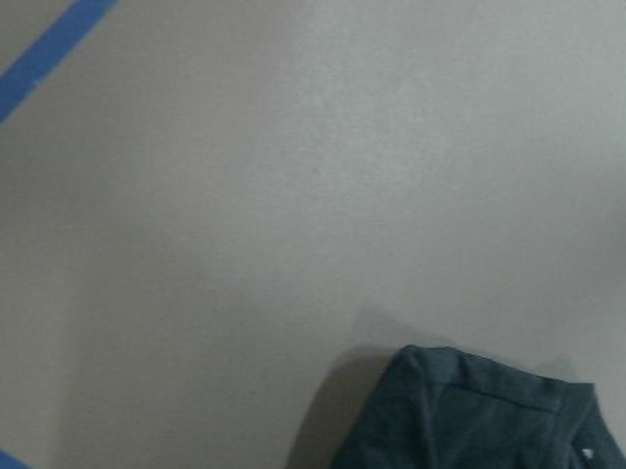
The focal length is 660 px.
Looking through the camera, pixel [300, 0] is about 27.8 cm away.
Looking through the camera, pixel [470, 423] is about 31.2 cm away.
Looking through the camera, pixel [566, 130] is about 37.6 cm away.
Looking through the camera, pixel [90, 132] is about 22.3 cm away.
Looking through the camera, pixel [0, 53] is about 20.8 cm away.
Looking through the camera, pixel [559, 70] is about 37.7 cm away.
